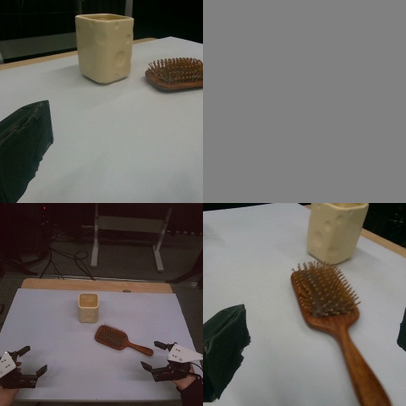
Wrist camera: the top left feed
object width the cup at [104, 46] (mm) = 99
